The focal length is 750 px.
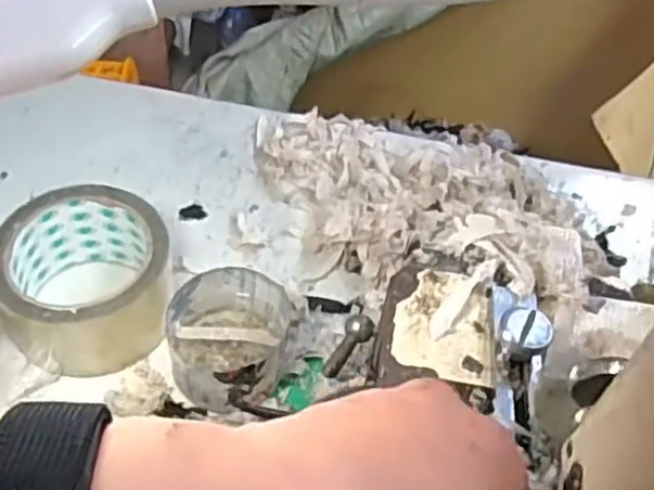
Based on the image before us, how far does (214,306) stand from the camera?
447 millimetres

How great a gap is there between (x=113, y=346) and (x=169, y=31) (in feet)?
4.436

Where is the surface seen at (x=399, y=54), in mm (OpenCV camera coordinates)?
(116, -303, 1200)

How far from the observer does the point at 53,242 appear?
463mm

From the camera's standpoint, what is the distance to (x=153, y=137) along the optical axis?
56.9cm

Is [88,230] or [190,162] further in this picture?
[190,162]

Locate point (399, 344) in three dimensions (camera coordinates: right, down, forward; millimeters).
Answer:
(30, 41, 309)

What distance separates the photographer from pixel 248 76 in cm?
86.4

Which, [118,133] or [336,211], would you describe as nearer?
[336,211]

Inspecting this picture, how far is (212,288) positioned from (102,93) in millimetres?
228

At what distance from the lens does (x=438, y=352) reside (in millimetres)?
308

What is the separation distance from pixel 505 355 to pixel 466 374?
0.68 inches

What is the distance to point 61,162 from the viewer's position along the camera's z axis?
1.803 feet

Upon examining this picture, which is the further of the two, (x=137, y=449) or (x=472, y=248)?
(x=472, y=248)

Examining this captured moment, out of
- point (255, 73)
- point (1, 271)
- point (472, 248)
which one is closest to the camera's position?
point (472, 248)

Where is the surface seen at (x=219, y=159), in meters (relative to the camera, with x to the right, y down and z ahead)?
(-0.081, -0.064, 0.562)

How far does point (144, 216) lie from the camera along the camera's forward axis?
44.6 centimetres

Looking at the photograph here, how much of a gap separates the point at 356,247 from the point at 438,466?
317 mm

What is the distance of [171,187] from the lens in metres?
0.540

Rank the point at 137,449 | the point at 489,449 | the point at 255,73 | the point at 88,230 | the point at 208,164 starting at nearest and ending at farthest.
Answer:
the point at 137,449, the point at 489,449, the point at 88,230, the point at 208,164, the point at 255,73

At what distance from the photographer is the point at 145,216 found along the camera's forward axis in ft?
1.463

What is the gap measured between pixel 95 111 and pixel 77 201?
5.97 inches
